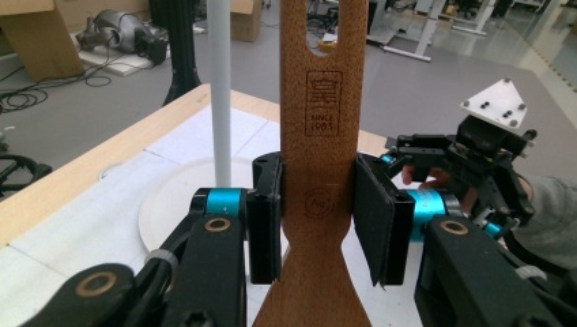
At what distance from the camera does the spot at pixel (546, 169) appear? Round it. I'd say 170 centimetres.
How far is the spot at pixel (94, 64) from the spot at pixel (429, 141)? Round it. That's roughly 234 centimetres.
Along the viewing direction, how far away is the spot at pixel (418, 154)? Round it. Its depth is about 33 centimetres.
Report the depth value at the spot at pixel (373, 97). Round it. Depth: 216 centimetres.
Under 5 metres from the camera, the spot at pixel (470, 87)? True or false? true
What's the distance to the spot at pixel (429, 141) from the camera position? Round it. Somewhere near 34 centimetres.
